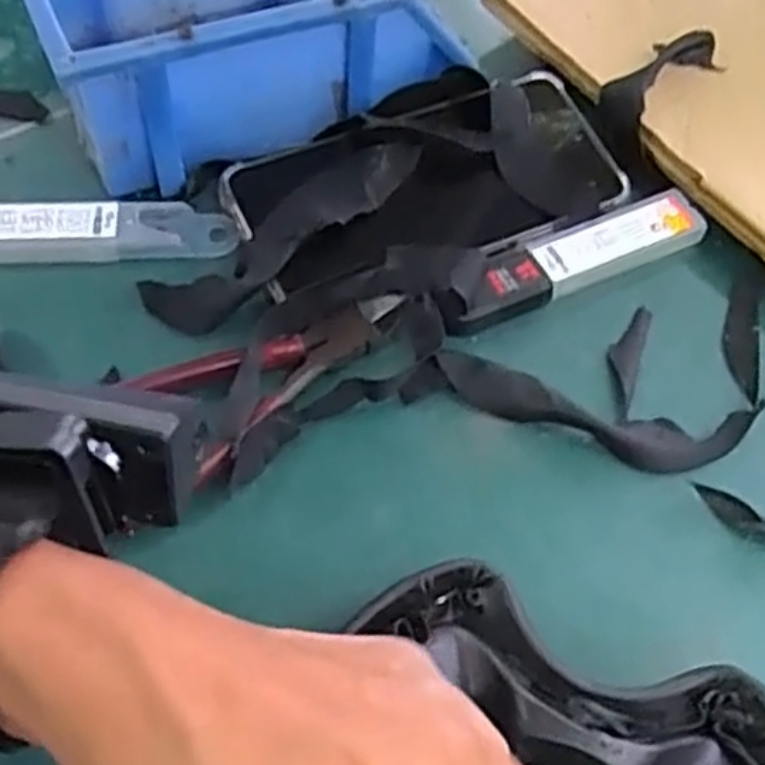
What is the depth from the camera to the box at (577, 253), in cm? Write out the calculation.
Edges: (445, 320), (704, 218)
Actual size parallel to the image plane ≈ 11.8 cm
Apparent size = √((704 - 445)² + (320 - 218)²) = 278 px
Focal length ≈ 940 px
Distance = focal length · actual size / apparent size = 940 · 11.8 / 278 = 39.9 cm
